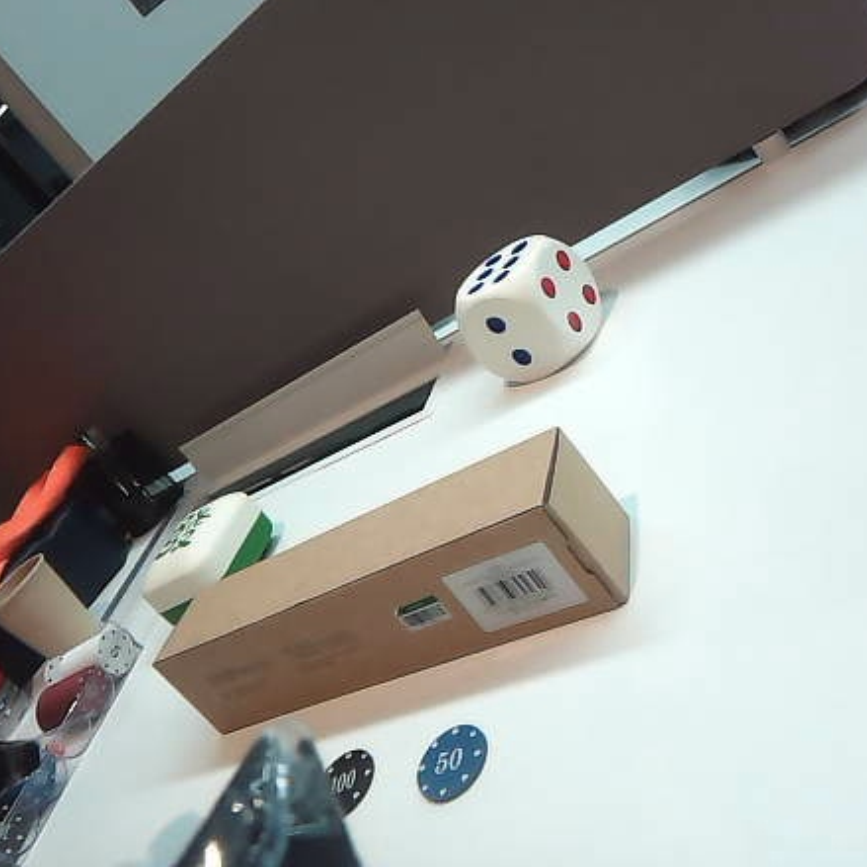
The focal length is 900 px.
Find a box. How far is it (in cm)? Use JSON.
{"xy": [397, 579], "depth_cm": 45.4}
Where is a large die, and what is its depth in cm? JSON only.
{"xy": [532, 307], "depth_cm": 63.6}
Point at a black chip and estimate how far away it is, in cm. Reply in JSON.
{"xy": [352, 779], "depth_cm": 45.0}
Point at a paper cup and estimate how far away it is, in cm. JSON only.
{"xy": [42, 605], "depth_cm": 85.5}
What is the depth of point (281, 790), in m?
0.094
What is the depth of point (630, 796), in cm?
33.7
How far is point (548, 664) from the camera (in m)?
0.422
